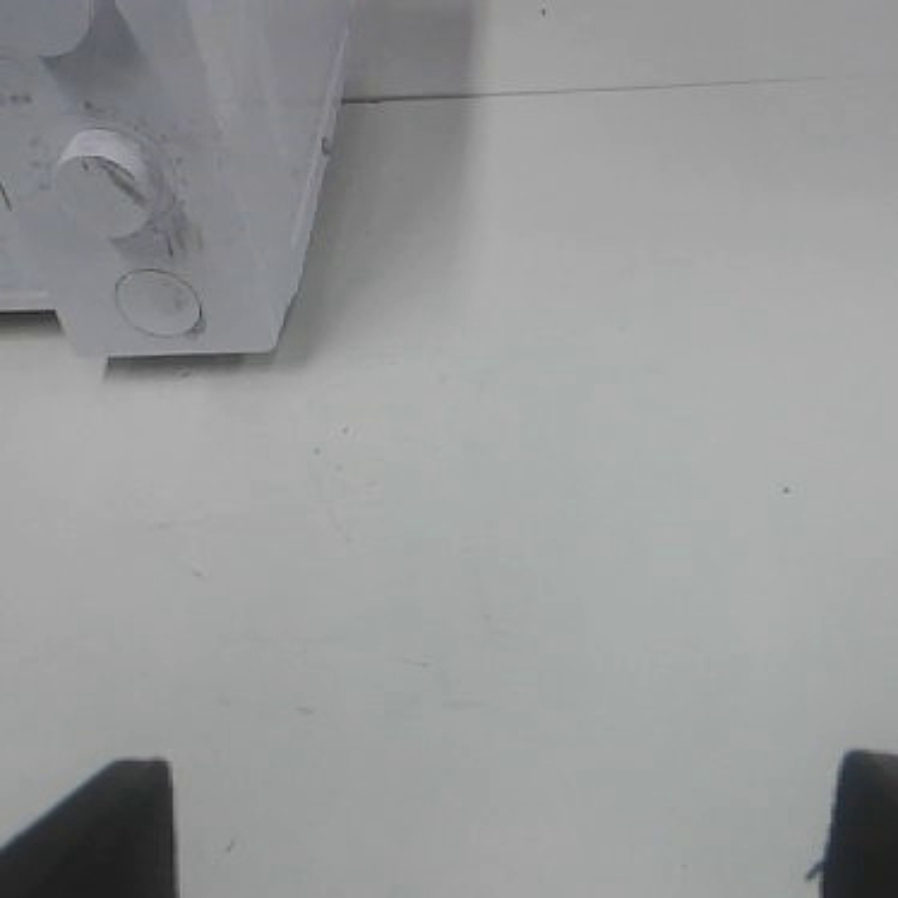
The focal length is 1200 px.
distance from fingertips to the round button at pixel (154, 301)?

~441 mm

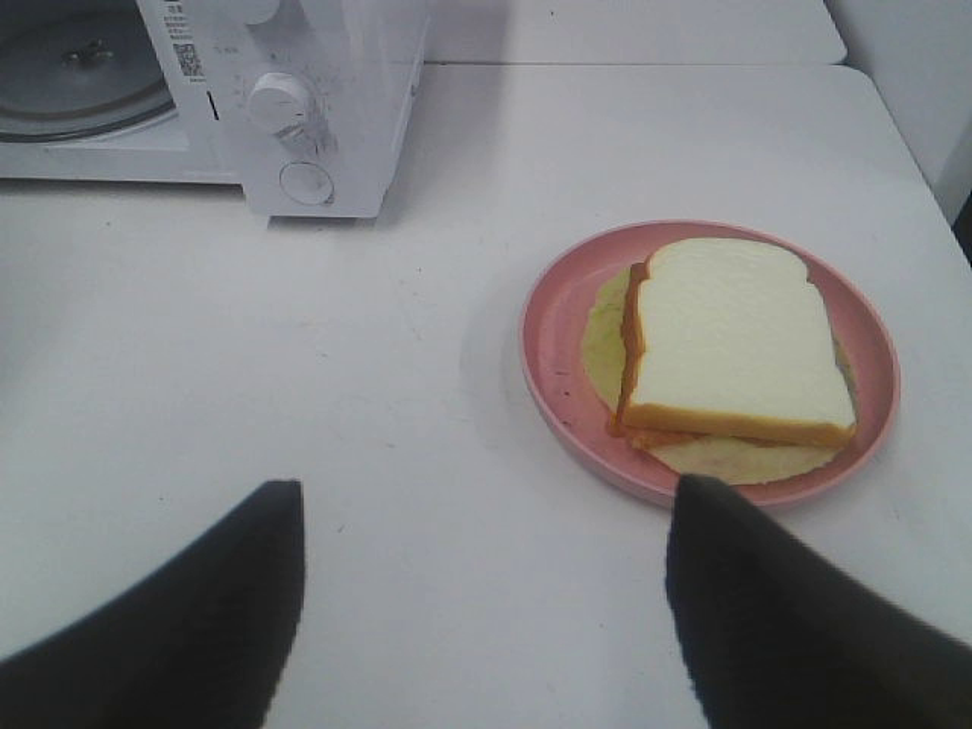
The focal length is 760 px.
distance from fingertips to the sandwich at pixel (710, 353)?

~301 mm

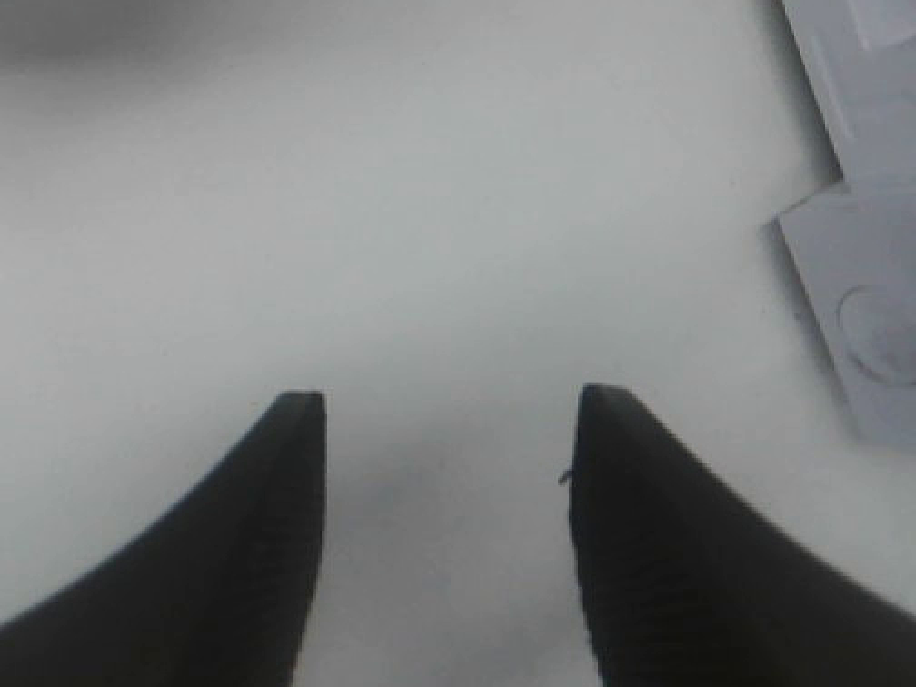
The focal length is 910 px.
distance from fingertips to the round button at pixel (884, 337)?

~233 mm

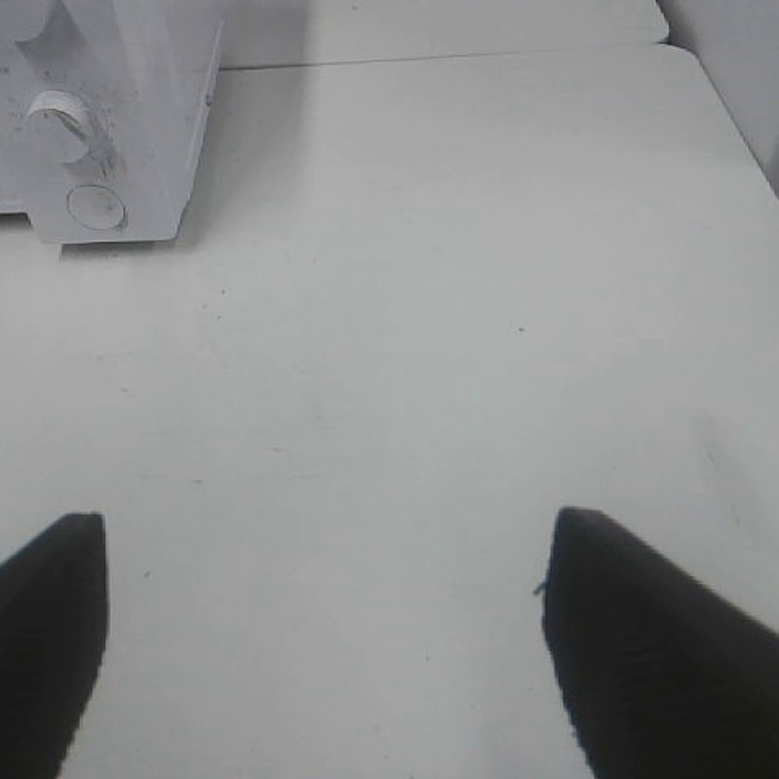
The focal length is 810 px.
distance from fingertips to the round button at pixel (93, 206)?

~441 mm

